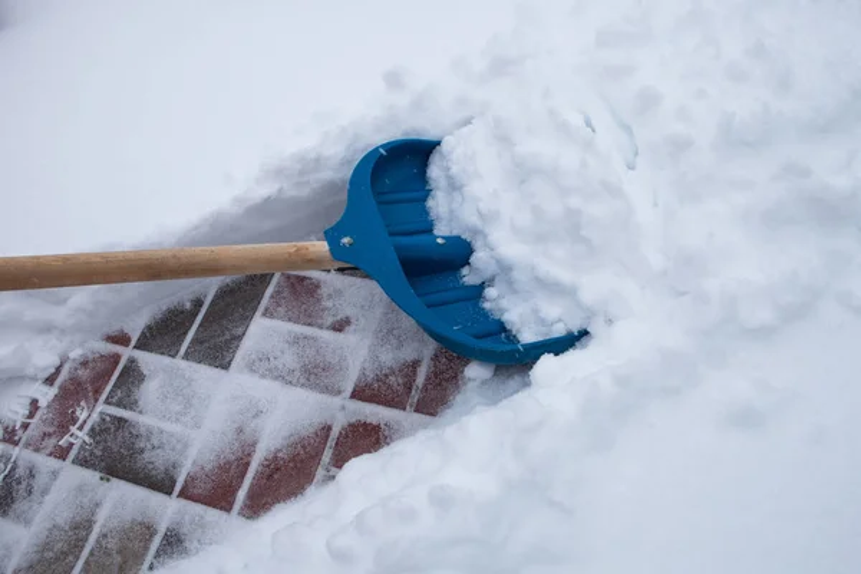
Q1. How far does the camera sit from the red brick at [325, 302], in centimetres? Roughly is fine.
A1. It's 143 cm away.

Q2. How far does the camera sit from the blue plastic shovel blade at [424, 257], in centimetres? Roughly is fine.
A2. It's 129 cm away.

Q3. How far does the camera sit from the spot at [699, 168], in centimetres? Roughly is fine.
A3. It's 117 cm away.

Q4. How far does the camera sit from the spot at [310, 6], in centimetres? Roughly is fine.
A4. It's 162 cm away.

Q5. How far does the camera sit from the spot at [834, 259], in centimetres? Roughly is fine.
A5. It's 109 cm away.

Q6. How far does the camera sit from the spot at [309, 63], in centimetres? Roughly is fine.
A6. It's 153 cm away.

